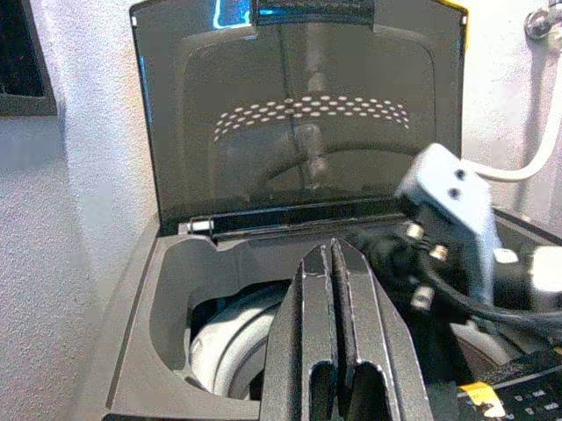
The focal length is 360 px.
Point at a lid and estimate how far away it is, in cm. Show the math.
Location: (282, 103)
Endpoints: (147, 118), (461, 73)
Size in the image = √((461 − 147)² + (118 − 73)²) = 317 px
True size ≈ 42.9 cm
Depth = focal length × true size ÷ size in the image = 360 × 42.9 ÷ 317 = 48.7 cm
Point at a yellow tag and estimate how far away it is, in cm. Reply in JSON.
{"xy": [480, 392], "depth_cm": 20.5}
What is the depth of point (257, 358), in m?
0.495
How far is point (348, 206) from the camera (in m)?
0.492
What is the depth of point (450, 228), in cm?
19.1
